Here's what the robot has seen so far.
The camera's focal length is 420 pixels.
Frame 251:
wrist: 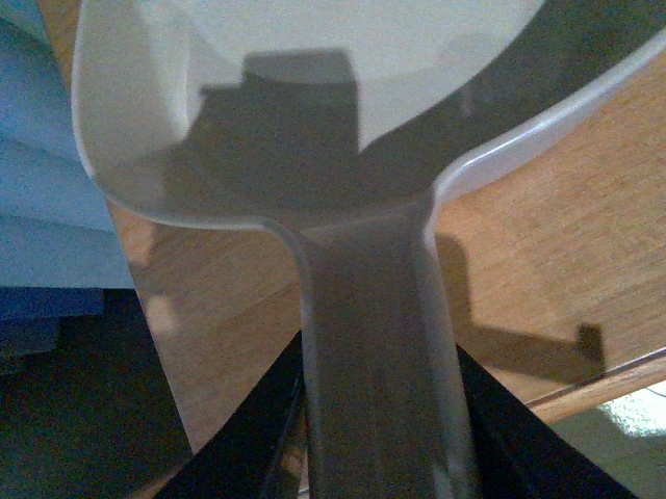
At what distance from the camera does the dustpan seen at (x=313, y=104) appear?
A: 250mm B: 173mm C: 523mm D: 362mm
B
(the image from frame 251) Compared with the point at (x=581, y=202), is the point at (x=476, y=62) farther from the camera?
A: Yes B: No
A
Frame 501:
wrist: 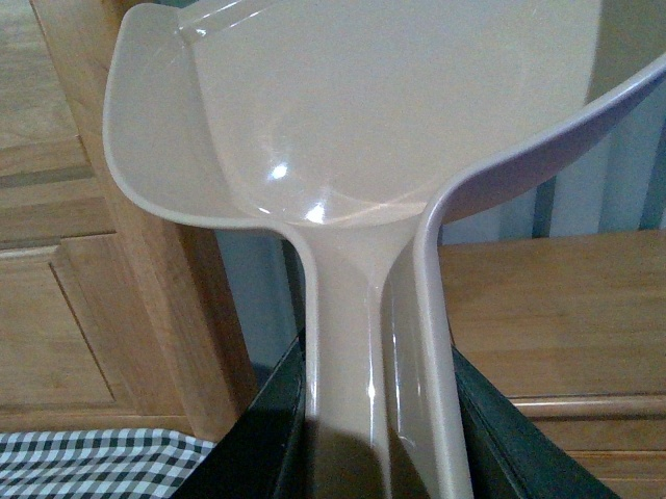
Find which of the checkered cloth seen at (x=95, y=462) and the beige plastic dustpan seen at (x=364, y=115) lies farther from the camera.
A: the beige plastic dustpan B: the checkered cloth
B
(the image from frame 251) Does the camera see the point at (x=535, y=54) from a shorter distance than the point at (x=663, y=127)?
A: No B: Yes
A
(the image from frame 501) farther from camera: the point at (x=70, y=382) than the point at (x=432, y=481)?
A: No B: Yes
B
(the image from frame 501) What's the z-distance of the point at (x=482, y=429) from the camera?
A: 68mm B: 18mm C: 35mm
A
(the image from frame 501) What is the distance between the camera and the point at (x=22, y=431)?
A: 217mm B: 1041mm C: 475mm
C
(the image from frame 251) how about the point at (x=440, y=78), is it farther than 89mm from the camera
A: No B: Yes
B
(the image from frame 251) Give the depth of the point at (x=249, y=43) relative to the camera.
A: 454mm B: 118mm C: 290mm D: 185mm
D
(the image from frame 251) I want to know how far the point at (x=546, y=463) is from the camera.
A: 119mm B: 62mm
B
